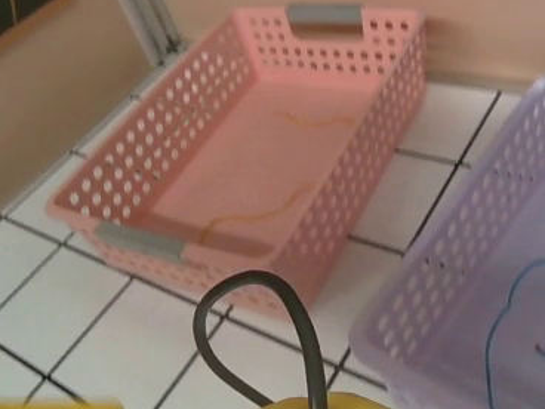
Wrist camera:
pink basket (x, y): [265, 148]
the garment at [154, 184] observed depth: Can't see any garment
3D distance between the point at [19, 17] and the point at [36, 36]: 3 cm
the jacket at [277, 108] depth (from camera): Not in view
